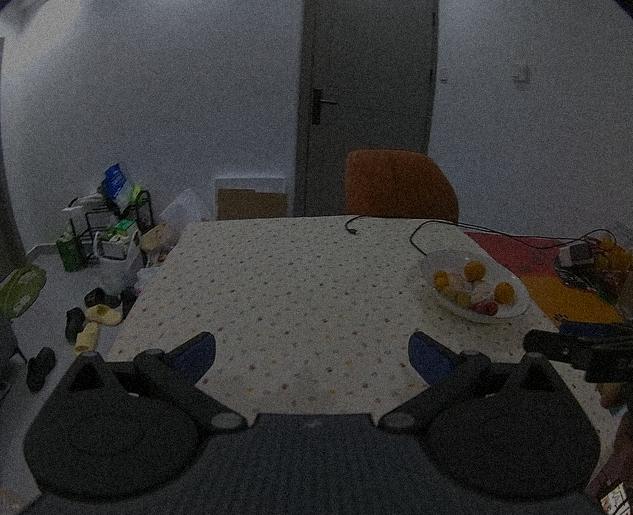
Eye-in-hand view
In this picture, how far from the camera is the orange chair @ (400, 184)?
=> 92cm.
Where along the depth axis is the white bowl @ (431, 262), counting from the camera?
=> 50cm.
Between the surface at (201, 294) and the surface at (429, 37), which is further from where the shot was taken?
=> The surface at (429, 37).
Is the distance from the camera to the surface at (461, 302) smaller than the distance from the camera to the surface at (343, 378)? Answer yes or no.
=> No.
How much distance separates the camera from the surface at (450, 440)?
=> 5cm.
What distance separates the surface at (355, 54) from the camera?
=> 148cm.
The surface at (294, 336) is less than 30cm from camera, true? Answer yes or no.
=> No.
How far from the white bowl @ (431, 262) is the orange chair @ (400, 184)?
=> 50cm.
